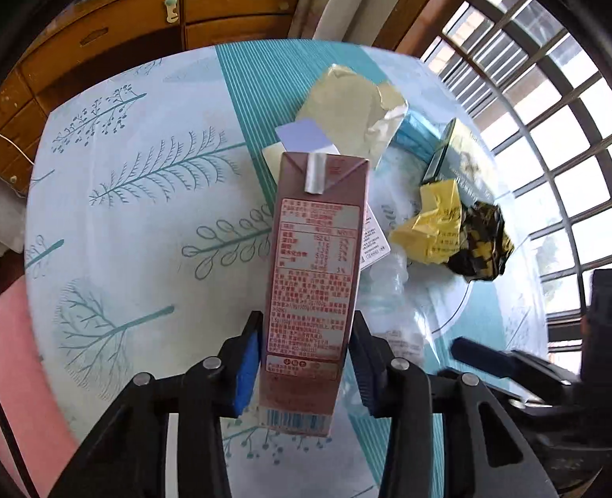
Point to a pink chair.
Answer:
(19, 345)

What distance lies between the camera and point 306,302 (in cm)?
9.9

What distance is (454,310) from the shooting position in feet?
0.611

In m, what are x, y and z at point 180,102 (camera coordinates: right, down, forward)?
(-0.112, -0.132, 0.167)

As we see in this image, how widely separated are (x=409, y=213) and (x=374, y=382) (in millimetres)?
160

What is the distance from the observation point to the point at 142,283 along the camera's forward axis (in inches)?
5.10

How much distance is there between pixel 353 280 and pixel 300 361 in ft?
0.139

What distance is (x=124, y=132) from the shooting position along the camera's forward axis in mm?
148

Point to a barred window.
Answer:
(539, 108)

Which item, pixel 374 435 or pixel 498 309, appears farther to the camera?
pixel 498 309

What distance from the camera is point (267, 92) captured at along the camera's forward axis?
19.2 centimetres

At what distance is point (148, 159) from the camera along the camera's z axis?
0.149m

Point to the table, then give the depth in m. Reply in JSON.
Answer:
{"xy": [145, 226], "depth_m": 0.138}

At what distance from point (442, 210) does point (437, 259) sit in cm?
3.7

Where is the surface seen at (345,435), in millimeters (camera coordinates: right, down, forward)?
(30, 135, 136)

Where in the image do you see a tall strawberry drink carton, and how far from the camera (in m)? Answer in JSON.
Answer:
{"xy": [312, 266], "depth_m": 0.099}

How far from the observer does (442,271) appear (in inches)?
7.49

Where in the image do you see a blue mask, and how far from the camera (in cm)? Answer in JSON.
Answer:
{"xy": [417, 136], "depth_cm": 20.0}

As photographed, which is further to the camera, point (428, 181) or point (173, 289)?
point (428, 181)

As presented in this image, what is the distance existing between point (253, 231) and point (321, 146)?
71 millimetres

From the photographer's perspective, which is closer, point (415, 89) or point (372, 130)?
point (372, 130)

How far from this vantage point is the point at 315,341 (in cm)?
9.9
